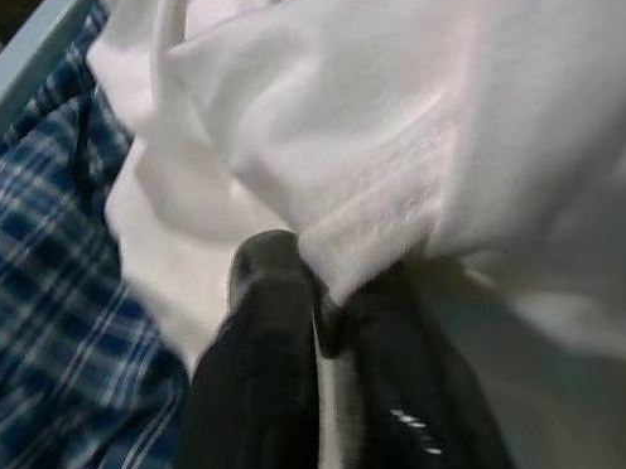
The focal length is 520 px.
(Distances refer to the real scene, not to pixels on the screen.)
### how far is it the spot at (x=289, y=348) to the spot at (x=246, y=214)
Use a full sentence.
The spot at (x=246, y=214) lies at a distance from the spot at (x=289, y=348) of about 0.102 m.

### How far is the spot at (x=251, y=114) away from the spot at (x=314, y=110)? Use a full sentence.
The segment joining the spot at (x=251, y=114) and the spot at (x=314, y=110) has a length of 0.019 m.

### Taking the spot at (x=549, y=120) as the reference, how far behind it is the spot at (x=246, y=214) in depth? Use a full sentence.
The depth gap between the spot at (x=549, y=120) and the farther spot at (x=246, y=214) is 0.099 m.

